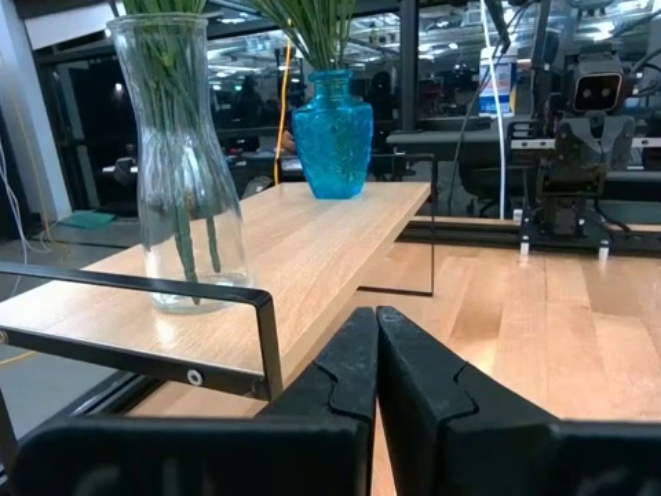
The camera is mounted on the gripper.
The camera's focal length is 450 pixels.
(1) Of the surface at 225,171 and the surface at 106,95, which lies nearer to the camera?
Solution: the surface at 225,171
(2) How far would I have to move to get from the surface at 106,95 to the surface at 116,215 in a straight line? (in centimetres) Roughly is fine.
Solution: ~115 cm
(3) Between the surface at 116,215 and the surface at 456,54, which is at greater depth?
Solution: the surface at 116,215
